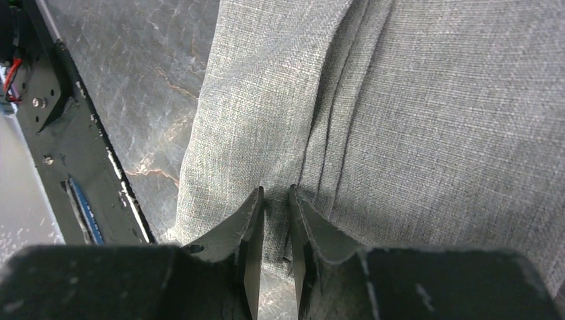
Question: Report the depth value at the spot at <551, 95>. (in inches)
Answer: 3.8 inches.

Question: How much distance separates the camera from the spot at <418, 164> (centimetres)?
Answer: I'd estimate 11.9 centimetres.

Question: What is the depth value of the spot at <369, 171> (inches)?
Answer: Estimated at 5.1 inches.

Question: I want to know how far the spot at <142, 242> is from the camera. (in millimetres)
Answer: 225 millimetres or so.

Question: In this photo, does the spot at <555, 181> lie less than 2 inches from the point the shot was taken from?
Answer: No.

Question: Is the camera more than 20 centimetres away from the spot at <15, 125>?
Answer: Yes.

